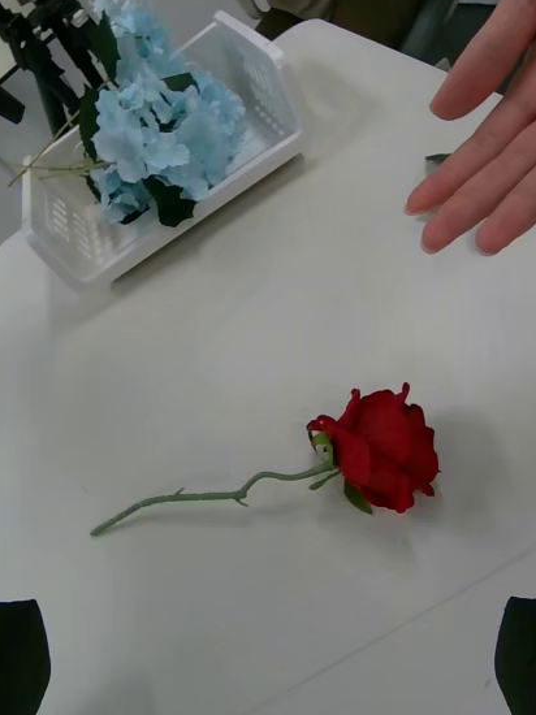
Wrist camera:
- From this vantage point, how far off is the blue flowers seen at (150, 128), in centimeters?
- Approximately 56.7 cm.
- How far is the rose seen at (379, 446) from where the picture was taken, in centimeters?
- Approximately 31.5 cm.
- Which is at a greater distance from the camera, the point at (312, 363) or the point at (224, 333)?
- The point at (224, 333).
- Depth estimate for the point at (263, 213), please. (in centimeters)
- Approximately 61.9 cm.
- I want to know how far the blue flowers seen at (150, 128) is from the rose seen at (379, 446). (in centimeters)
- Approximately 44.6 cm.
- Work out how far the point at (224, 333) is from the point at (372, 443). (in centimeters)
- Approximately 25.4 cm.
- Give me the range from the camera to the point at (450, 91). (in centimeters)
- Approximately 23.8 cm.
- whats closer to the camera the point at (128, 611) or the point at (372, 443)
- The point at (372, 443).
